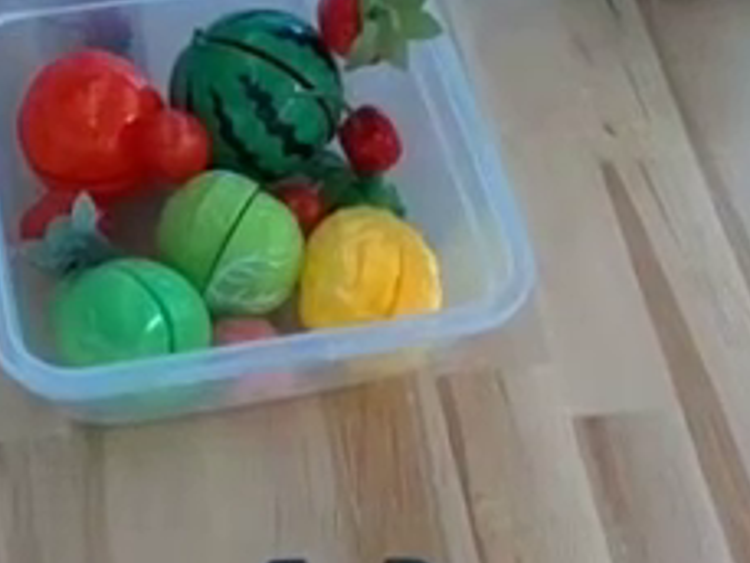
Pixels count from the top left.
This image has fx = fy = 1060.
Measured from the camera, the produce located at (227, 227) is 14.6 in away.
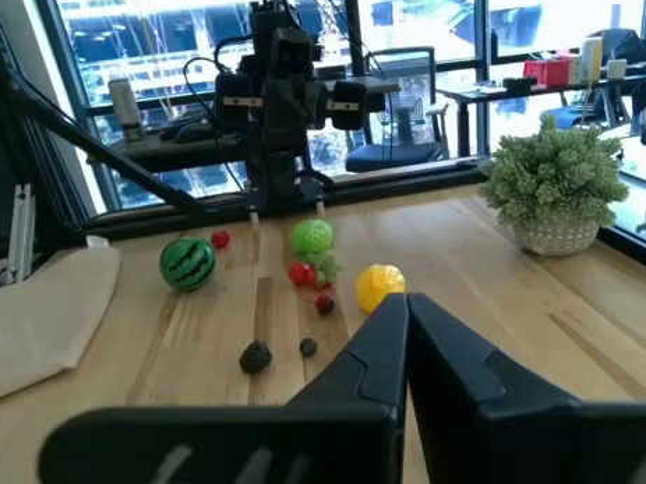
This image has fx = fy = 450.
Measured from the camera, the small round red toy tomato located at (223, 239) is 25.3 in away.
